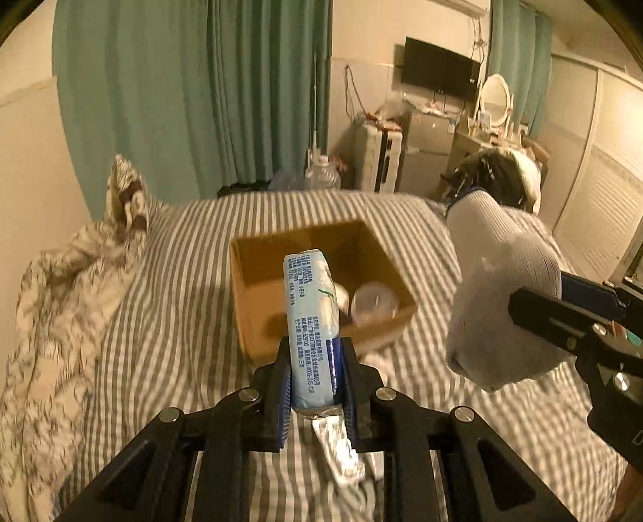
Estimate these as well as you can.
how far away is point 347,113 from the camera in this shot
Answer:
Its depth is about 1.68 m.
how far away is point 480,175 from the camera in this shot
Answer:
Its depth is about 1.06 m.
how far away is point 524,310 from the camera in this shot
Answer:
Its depth is about 0.10 m.
how far away is point 401,152 from the camera in this shot
Answer:
Its depth is about 1.56 m.
how far away is point 478,125 from the camera in this shot
Answer:
Its depth is about 1.52 m.
how far away is point 396,148 from the camera in this shot
Answer:
Its depth is about 1.50 m.
From this vantage point, how far off is point 394,235?
Answer:
Depth: 0.51 m.
What distance separates point 396,148 from point 480,175?
Answer:
I get 0.61 m.
